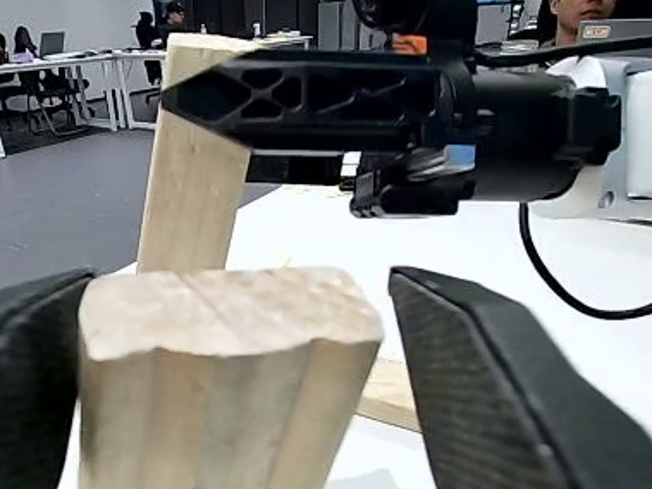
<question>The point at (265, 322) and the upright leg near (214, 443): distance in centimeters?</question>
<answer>~2.1 cm.</answer>
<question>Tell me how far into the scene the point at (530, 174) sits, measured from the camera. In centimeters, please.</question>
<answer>~20.5 cm.</answer>
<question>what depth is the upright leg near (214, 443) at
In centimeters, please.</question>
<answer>~7.9 cm.</answer>
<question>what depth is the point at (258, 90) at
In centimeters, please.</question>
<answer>~15.8 cm.</answer>
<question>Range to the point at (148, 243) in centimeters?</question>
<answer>~19.3 cm.</answer>
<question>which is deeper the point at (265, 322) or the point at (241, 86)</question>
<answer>The point at (241, 86).</answer>
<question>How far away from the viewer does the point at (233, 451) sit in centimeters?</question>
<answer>~8.1 cm.</answer>
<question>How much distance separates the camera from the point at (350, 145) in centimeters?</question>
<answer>~17.1 cm.</answer>
